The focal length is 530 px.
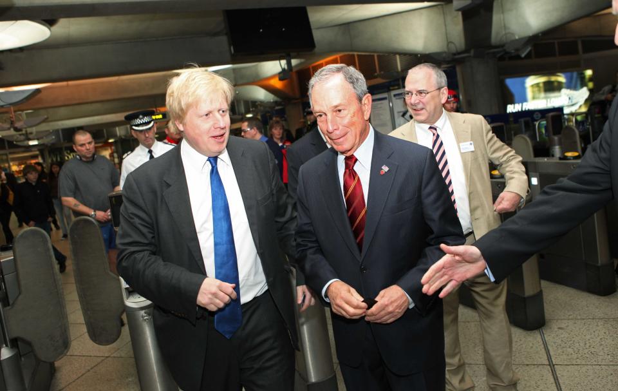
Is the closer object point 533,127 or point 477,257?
point 477,257

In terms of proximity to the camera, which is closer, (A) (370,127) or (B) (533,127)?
(A) (370,127)

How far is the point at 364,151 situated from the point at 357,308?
585mm

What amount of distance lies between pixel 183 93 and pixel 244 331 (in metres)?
0.94

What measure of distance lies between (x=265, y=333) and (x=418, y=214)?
0.77 meters

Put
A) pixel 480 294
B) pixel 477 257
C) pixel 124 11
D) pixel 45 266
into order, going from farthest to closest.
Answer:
1. pixel 124 11
2. pixel 45 266
3. pixel 480 294
4. pixel 477 257

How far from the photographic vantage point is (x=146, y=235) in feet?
6.53

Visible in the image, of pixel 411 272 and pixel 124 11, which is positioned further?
pixel 124 11

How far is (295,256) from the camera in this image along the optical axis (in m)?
2.19

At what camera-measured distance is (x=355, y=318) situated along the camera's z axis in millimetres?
1924

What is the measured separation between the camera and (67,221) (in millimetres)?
10469

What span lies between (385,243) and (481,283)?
122 cm

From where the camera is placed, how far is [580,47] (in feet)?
62.8

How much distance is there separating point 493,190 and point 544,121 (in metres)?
7.61

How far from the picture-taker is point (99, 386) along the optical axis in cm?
388

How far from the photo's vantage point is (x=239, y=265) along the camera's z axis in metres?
2.06

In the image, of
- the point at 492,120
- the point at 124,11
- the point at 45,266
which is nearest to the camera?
the point at 45,266

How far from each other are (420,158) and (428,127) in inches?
40.8

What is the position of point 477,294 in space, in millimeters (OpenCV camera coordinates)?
(918, 535, 2887)

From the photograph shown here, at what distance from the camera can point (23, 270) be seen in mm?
3438

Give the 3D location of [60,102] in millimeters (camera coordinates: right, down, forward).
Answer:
(-7144, -2687, 15289)

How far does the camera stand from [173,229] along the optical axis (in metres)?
2.00

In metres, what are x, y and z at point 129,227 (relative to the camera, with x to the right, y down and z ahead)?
(-0.67, 0.12, 1.99)
